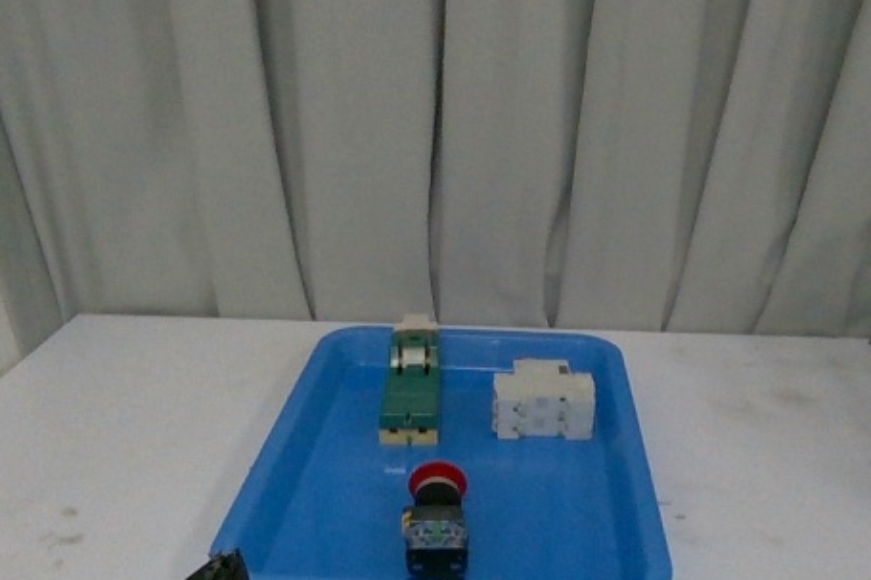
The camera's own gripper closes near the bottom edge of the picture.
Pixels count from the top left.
Estimate how much forward motion is left before the fingertips draw level with the blue tray at <563, 513>.
(1) 20.6 cm
(2) 89.8 cm
(3) 54.9 cm
(4) 33.6 cm
Answer: 4
Could you work out how far sideways the hand needs to shift to line up with the blue tray at <563, 513>?
(1) 5.2 cm left
(2) 5.2 cm right
Answer: 2
